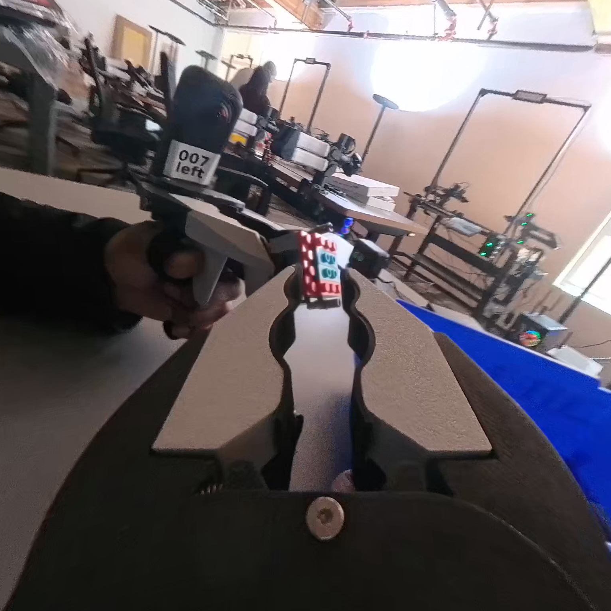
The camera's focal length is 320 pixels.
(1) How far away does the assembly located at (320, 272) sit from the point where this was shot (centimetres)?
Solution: Roughly 16.1 centimetres.
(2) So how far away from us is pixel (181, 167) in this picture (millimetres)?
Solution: Close to 265 millimetres.
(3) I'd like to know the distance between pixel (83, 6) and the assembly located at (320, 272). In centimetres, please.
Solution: Roughly 733.5 centimetres.
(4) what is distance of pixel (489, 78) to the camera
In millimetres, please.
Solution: I'd estimate 3442 millimetres.
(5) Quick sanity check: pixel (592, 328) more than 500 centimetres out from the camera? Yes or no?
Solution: no
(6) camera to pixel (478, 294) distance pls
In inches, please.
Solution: I'd estimate 114.0 inches.
